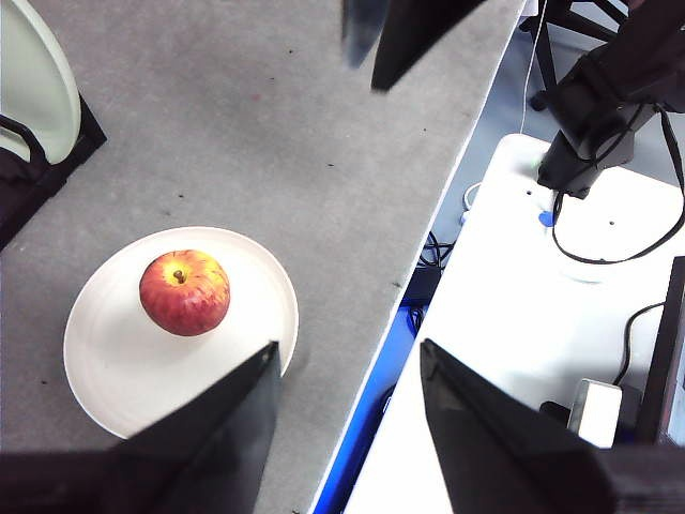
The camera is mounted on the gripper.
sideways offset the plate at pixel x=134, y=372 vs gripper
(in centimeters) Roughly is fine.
19 to the left
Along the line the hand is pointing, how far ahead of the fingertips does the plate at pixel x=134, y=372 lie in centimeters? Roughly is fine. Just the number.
25
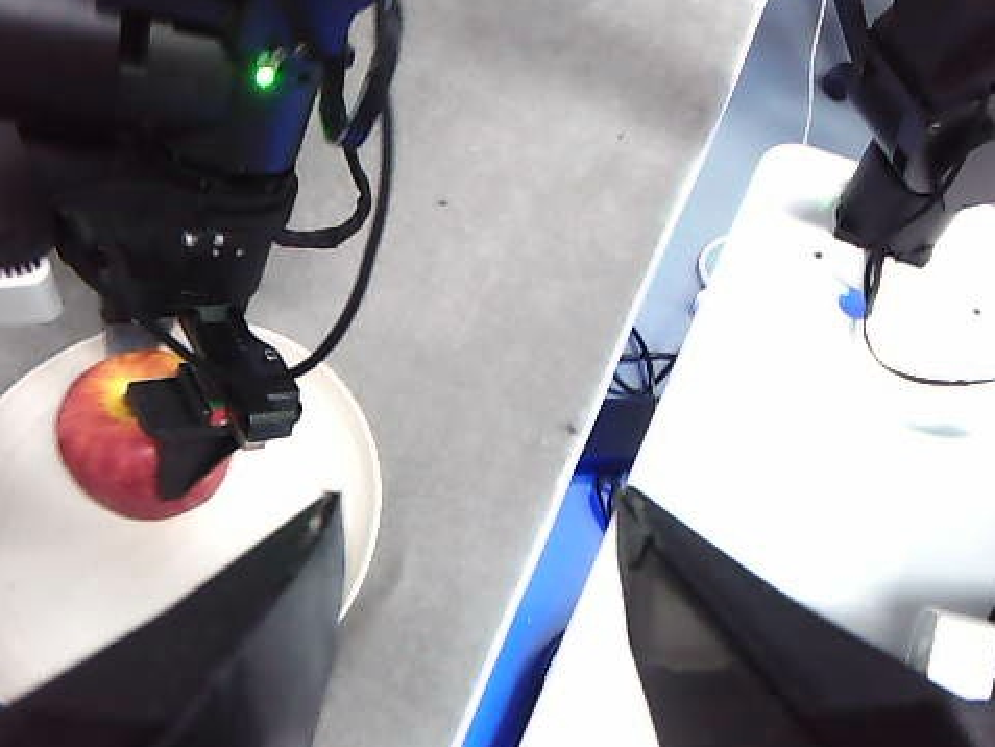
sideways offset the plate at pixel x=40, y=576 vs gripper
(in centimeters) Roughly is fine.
20 to the left
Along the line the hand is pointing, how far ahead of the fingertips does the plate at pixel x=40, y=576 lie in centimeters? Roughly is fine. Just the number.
25
